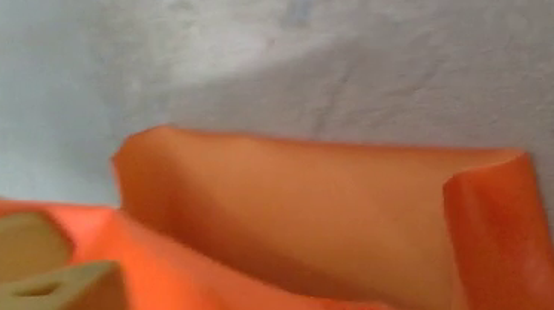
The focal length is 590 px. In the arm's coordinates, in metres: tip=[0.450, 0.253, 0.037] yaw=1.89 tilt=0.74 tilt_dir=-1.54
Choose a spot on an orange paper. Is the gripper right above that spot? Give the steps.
Orange paper: pixel (317, 285)
Going straight down, the gripper lands at: (439, 232)
Gap right in the image ≈ -0.033 m
Gap up in the image ≈ -0.028 m
Image right, in the arm's axes = (cos(yaw), sin(yaw)) = (cos(1.89), sin(1.89)) = (-0.314, 0.949)
Image up, in the arm's axes = (-sin(yaw), cos(yaw)) = (-0.949, -0.314)
Move = gap right · image right + gap up · image up = -0.033 · (-0.314, 0.949) + (-0.028) · (-0.949, -0.314) = (0.037, -0.023) m
Goal = tip + move = (0.450, 0.253) + (0.037, -0.023) = (0.487, 0.230) m
Distance to move = √(0.037² + (-0.023)²) = 0.044 m
Lined up (within 0.02 m)? 0.044 ≥ 0.02, so no
